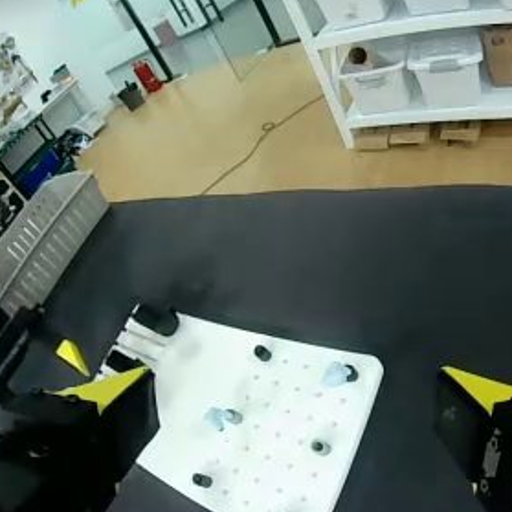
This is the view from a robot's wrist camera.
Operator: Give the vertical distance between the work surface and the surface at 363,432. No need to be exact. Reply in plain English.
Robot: Measured up from the work surface, the surface at 363,432 is at 0mm.
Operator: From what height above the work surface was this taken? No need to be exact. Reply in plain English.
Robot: The lens's height over the work surface is 269mm.
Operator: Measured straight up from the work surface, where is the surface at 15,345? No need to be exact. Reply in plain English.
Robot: Relative to the work surface, the height of the surface at 15,345 is 100mm.
